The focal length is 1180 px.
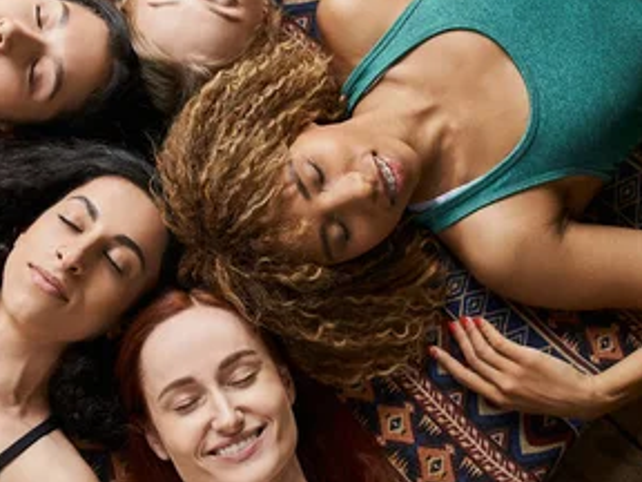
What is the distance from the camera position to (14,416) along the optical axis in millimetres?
2696

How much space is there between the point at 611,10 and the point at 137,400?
4.84 feet

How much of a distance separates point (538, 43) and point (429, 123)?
0.32 metres

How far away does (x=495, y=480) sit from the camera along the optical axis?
300 centimetres

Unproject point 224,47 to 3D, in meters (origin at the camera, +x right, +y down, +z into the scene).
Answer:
(-0.23, -0.45, 2.75)

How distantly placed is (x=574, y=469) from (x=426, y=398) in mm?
496

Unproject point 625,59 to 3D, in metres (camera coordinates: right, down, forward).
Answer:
(0.72, -0.44, 2.92)

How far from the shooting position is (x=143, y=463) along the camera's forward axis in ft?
9.23

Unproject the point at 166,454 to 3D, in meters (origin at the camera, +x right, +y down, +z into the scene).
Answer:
(-0.36, 0.49, 2.74)

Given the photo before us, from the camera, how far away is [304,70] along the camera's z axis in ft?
9.25

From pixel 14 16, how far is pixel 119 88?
313mm

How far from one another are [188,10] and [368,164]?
0.55 m

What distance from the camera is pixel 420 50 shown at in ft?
9.53

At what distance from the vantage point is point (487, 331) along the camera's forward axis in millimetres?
2979

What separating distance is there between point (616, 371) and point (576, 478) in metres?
0.42

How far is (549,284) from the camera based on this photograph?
2908mm

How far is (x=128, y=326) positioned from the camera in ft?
8.99

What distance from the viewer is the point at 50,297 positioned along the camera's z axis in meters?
2.52
